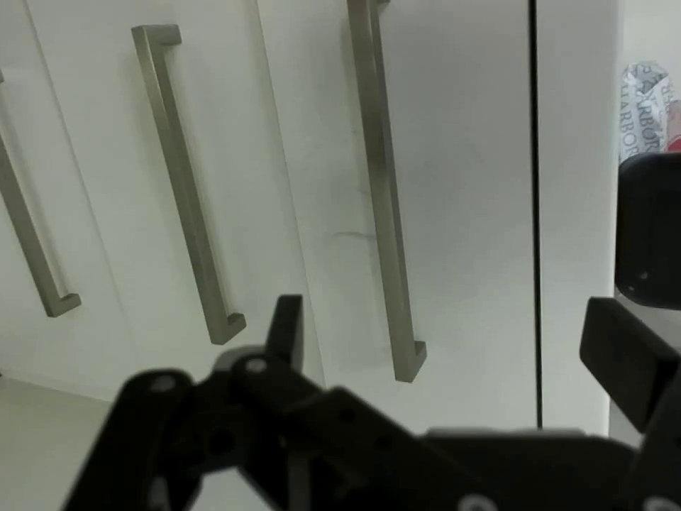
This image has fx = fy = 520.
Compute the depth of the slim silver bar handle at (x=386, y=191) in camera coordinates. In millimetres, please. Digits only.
301
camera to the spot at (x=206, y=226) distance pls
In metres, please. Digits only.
0.425
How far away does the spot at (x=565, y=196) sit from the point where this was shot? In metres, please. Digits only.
0.281
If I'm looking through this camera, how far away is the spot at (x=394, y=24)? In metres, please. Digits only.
0.292
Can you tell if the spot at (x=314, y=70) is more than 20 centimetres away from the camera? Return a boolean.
true
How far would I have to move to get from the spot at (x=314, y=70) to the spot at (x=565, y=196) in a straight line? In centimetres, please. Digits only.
16.6
